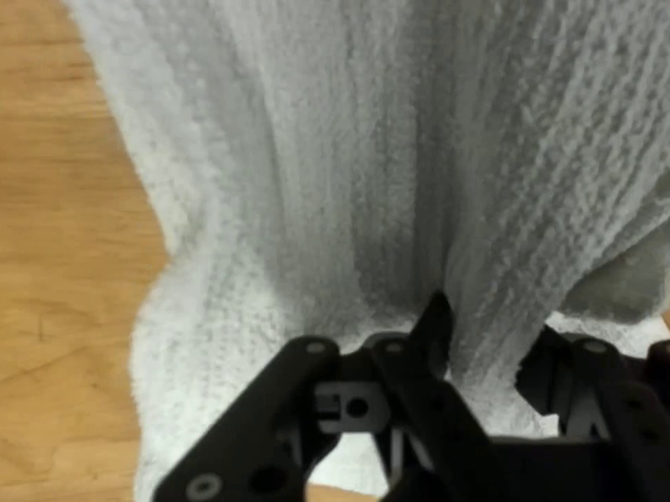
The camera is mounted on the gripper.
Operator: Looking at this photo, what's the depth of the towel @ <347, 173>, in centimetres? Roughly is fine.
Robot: That's 14 cm.
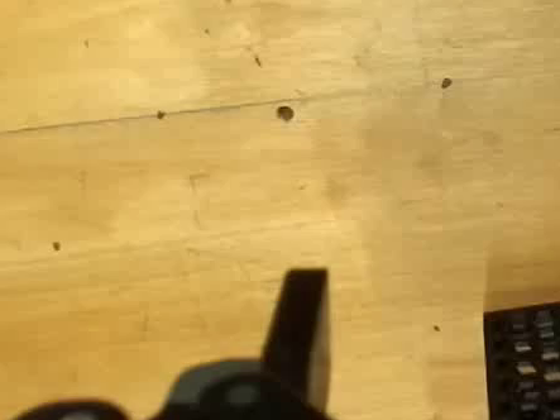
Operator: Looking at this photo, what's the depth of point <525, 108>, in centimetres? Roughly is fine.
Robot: That's 49 cm.
